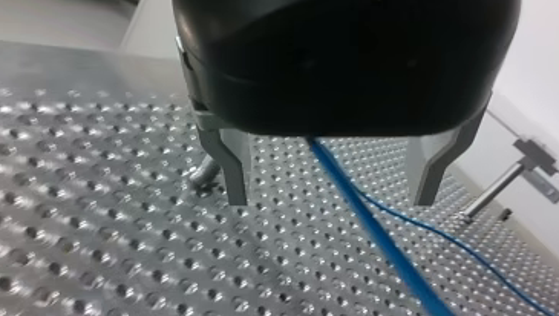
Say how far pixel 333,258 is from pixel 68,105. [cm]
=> 19.0 centimeters
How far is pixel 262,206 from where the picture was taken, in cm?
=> 31.1 centimeters
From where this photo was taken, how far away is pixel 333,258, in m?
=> 0.311 meters
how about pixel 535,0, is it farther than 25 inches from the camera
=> yes
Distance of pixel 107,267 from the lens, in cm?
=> 20.8 centimeters
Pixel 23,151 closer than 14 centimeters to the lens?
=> no
